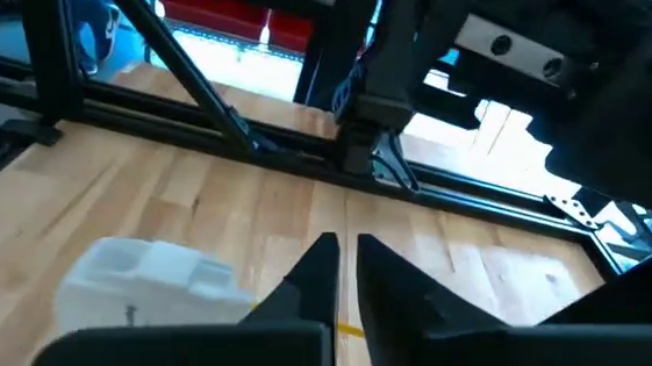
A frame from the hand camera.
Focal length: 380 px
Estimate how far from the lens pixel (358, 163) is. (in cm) About 48.7 cm from the camera.
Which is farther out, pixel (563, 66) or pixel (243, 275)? Farther: pixel (243, 275)
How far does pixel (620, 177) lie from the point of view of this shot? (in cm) It's roughly 11.5 cm from the lens.
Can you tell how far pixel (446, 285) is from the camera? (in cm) Maybe 41.5 cm.
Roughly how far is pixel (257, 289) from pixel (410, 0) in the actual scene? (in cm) Roughly 32.1 cm.
